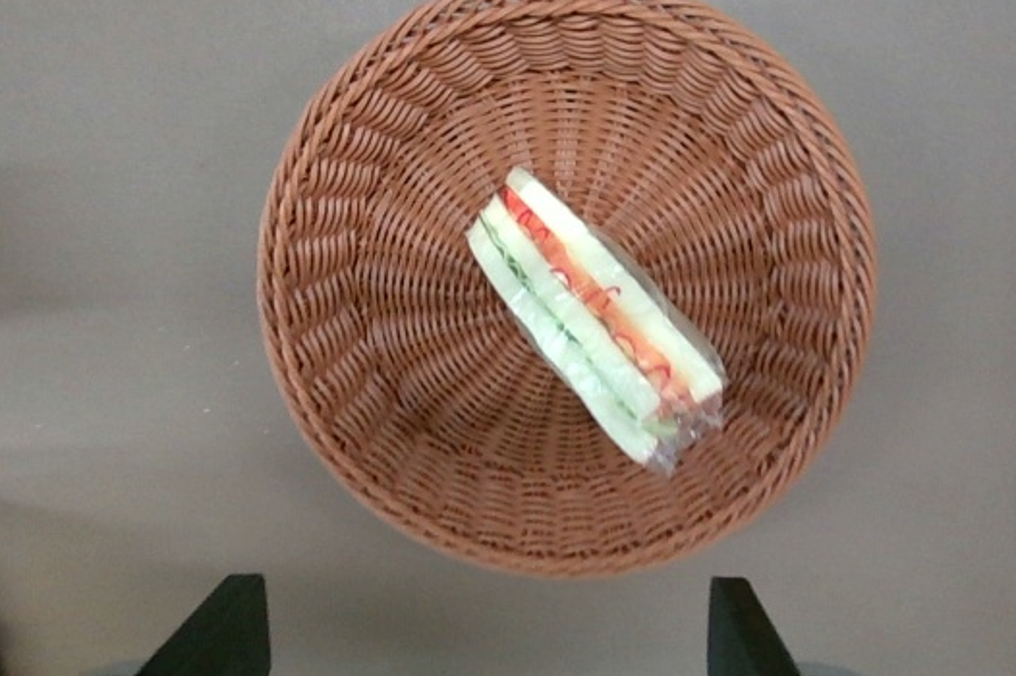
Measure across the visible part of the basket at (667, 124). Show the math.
Actual size ≈ 28.7 cm
Opposite edges: (259, 274), (874, 274)
Size in pixels = 874 - 259 = 615 px
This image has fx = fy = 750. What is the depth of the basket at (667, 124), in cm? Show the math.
Distance from the camera = focal length * actual size / size in pixels = 750 * 28.7 / 615 = 35.0 cm
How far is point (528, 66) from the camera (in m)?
0.36
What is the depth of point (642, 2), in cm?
31.3
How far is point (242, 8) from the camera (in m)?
0.37
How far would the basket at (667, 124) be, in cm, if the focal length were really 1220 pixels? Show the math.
Distance from the camera = focal length * actual size / size in pixels = 1220 * 28.7 / 615 = 56.9 cm
